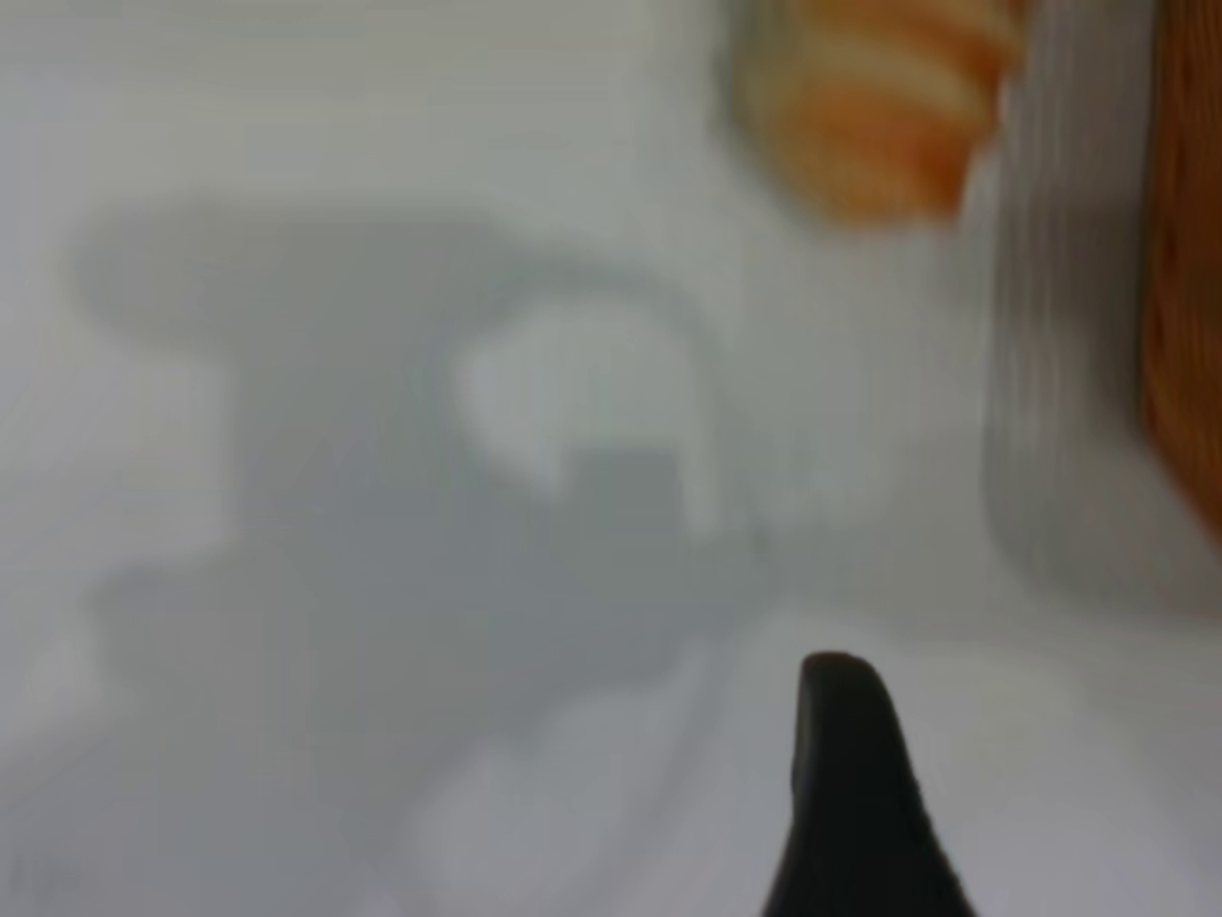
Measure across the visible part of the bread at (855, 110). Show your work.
Real size ≈ 5.8 cm
Endpoints: (737, 110), (997, 110)
Size in the image = 997 - 737 = 260 px
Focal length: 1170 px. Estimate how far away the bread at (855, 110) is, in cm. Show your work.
Distance = focal length * real size / size in the image = 1170 * 5.8 / 260 = 26.1 cm
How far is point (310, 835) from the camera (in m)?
0.27
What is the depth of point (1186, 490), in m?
0.29
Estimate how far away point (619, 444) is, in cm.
28.3
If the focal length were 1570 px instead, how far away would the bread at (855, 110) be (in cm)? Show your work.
Distance = focal length * real size / size in the image = 1570 * 5.8 / 260 = 35.0 cm
